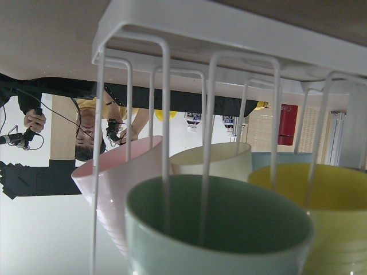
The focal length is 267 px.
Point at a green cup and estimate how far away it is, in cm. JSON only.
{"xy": [218, 230], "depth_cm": 14.5}
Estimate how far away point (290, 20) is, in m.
0.113
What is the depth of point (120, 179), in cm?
17.6
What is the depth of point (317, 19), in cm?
10.9
